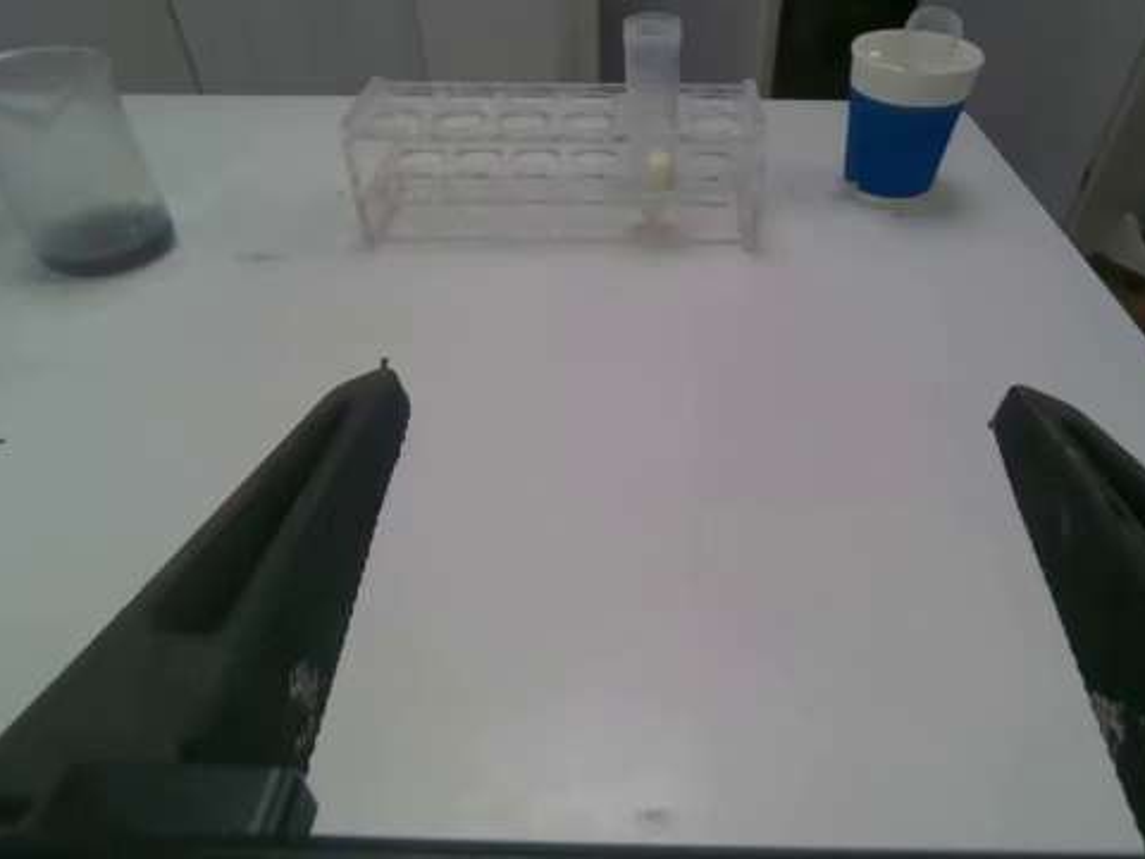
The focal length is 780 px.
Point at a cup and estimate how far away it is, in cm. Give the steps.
Location: (914, 63)
Edges: (850, 114), (955, 121)
Size in pixels = √((955 − 850)² + (121 − 114)²) = 105 px
Physical size ≈ 6.3 cm
Depth = focal length × physical size / size in pixels = 780 × 6.3 / 105 = 46.8 cm
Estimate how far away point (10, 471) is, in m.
0.334
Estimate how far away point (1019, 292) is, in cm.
43.5
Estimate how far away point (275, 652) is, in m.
0.080
